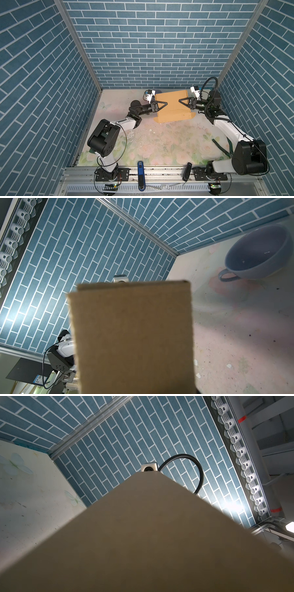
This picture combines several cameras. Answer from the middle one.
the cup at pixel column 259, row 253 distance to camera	31 cm
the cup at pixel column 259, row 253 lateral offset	right by 34 cm
